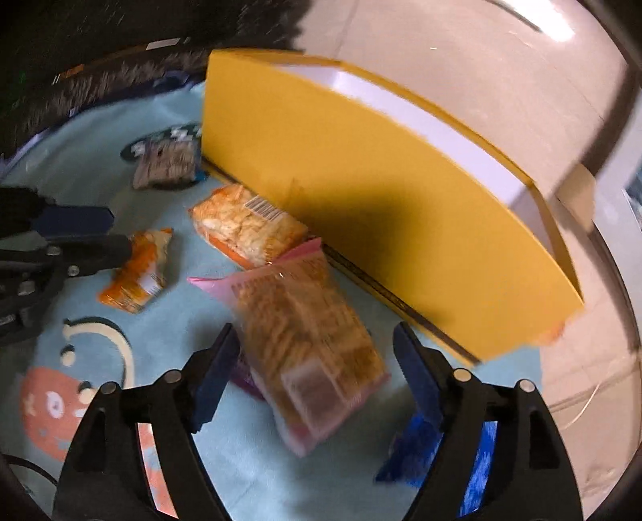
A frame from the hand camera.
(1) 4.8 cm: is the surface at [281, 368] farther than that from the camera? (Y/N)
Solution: Y
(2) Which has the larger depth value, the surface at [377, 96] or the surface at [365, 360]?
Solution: surface at [377, 96]
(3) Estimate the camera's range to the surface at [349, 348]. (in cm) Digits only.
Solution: 11.2
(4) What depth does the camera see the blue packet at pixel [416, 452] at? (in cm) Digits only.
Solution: 9.1
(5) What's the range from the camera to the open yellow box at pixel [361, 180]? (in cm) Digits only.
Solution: 13.2
